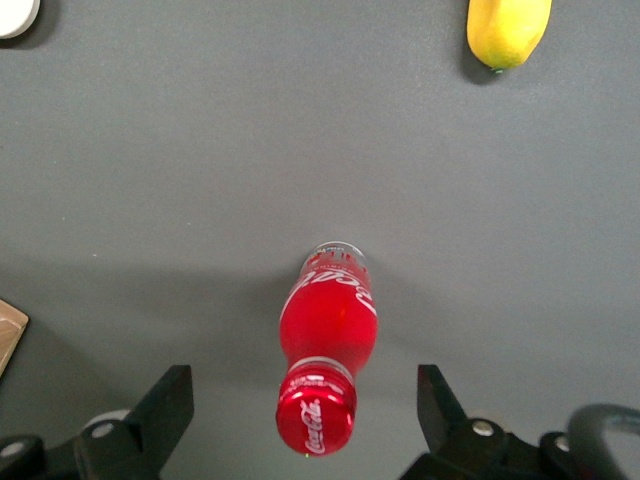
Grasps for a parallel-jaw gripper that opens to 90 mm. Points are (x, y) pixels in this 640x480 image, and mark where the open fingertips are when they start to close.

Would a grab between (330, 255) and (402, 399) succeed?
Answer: No

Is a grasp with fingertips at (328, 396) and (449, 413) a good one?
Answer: No

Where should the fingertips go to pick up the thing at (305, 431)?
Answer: [[258, 367], [380, 381]]

